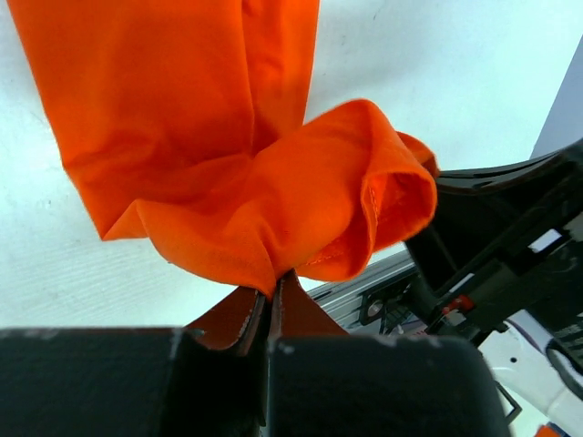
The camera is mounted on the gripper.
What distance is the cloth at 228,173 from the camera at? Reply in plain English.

Maybe 0.269 m.

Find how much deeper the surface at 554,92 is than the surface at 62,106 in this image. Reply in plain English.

About 0.310 m.

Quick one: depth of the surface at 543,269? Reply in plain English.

That's 0.134 m.

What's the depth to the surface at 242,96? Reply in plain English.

The depth is 0.252 m.

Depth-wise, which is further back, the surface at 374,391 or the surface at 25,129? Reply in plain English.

The surface at 25,129 is the farther one.

